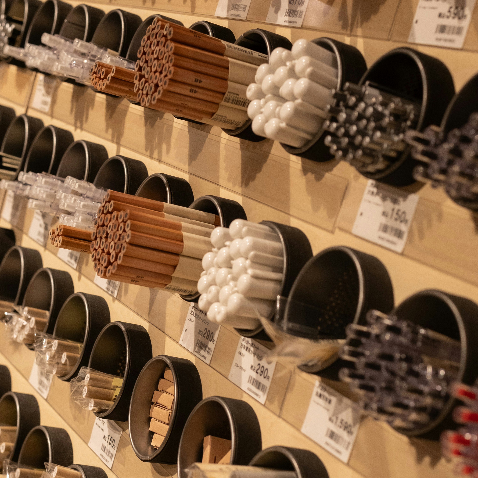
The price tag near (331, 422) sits 64.2 centimetres from the camera.
